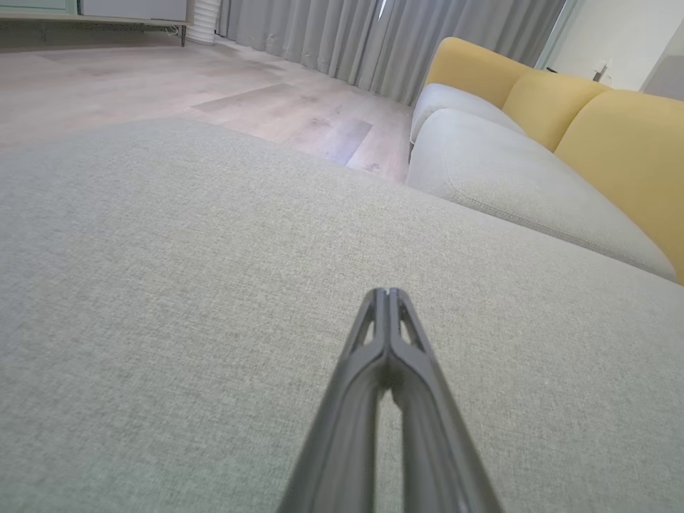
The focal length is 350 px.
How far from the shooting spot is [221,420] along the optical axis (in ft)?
0.51

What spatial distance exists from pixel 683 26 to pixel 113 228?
2.17 meters

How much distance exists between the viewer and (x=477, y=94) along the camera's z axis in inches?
98.12

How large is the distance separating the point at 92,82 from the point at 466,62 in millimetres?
2218

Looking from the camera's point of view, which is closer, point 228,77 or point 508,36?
point 228,77

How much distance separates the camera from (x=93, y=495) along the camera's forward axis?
129 millimetres

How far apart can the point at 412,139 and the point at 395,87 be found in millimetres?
1964

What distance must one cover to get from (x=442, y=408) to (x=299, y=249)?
0.21 meters

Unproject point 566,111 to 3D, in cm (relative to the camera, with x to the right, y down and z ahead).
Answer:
(102.4, -66.8, 148.7)

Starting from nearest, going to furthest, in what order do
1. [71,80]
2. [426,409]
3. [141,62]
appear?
[426,409]
[71,80]
[141,62]

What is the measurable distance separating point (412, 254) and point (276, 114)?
179.3cm

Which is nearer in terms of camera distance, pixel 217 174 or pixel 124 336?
pixel 124 336

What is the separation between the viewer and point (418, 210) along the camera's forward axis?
1.246ft

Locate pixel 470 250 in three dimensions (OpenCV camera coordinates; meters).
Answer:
(0.124, -0.006, 0.324)

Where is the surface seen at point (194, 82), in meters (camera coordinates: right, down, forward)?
(-0.771, -0.917, 1.947)

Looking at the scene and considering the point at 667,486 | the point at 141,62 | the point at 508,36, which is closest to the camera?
the point at 667,486

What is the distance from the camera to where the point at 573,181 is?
2.925 feet

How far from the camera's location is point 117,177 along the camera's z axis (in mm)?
294

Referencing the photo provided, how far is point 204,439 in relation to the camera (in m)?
0.15

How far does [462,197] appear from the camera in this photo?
63.5 cm

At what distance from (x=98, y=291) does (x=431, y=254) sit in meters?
0.23

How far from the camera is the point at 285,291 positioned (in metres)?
0.22

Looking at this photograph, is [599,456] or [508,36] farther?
[508,36]
